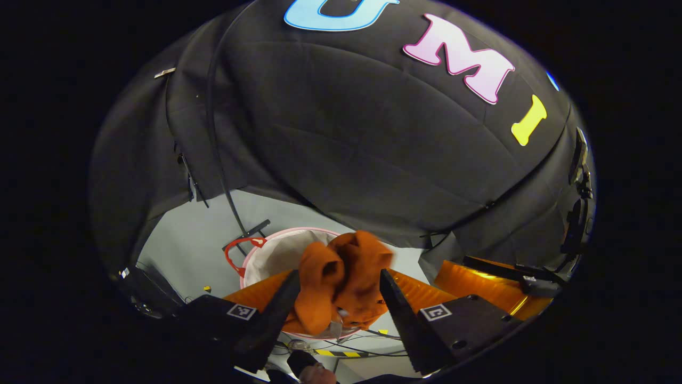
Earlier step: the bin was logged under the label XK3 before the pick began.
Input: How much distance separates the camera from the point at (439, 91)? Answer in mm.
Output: Approximately 346 millimetres.
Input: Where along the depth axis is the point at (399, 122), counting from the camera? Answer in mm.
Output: Its depth is about 471 millimetres.
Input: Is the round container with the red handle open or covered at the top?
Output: open
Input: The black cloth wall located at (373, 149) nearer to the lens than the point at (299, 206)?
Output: yes
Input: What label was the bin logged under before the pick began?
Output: The bin was logged under the label XK3.
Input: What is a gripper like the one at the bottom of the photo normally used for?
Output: It is used for grasping and moving objects.
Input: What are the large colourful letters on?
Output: the black cloth
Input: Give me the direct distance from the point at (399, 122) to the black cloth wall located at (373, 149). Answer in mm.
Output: About 147 millimetres apart.
